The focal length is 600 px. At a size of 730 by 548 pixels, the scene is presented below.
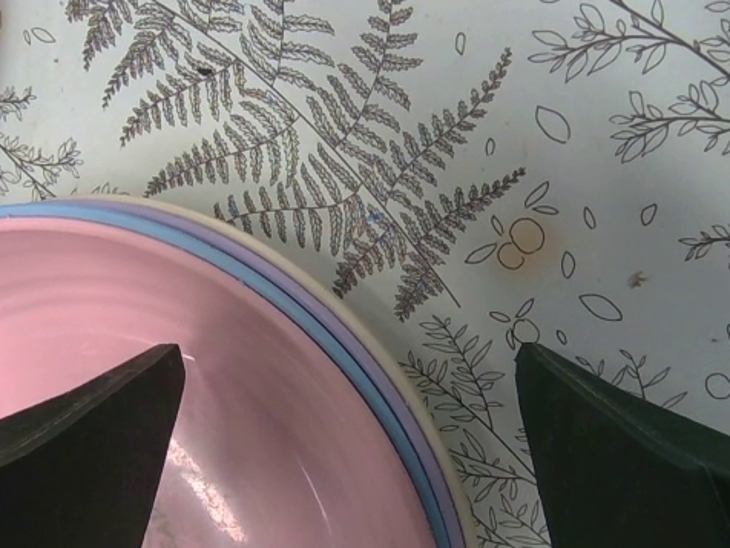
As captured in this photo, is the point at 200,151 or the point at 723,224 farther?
the point at 200,151

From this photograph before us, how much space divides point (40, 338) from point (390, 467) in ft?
0.33

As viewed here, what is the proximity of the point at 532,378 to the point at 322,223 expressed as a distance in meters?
0.07

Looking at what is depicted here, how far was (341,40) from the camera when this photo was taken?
0.509 feet

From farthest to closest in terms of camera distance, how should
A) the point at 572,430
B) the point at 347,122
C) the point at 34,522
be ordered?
the point at 347,122 > the point at 572,430 > the point at 34,522

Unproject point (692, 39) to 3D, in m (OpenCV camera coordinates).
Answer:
(0.071, -0.051, 0.132)

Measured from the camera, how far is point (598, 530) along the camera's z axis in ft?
0.33

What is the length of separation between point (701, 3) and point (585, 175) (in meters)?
0.04

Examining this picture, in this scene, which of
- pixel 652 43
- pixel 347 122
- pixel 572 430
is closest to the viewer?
pixel 572 430

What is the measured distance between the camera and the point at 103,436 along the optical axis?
0.10m

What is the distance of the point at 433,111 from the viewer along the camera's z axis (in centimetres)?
15.1

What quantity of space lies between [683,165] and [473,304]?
0.06 meters

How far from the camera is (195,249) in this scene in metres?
0.13

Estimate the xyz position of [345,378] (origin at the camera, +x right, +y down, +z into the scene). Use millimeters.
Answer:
(-4, 22, 126)

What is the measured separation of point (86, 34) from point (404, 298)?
0.403 feet

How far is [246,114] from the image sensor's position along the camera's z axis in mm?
166

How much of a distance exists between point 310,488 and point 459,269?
0.214 ft

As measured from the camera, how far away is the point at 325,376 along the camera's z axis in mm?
128

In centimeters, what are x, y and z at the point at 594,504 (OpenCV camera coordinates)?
(3.9, 4.0, 10.3)

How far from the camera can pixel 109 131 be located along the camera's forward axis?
0.18m

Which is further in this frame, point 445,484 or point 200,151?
point 200,151

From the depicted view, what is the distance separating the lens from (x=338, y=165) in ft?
0.53
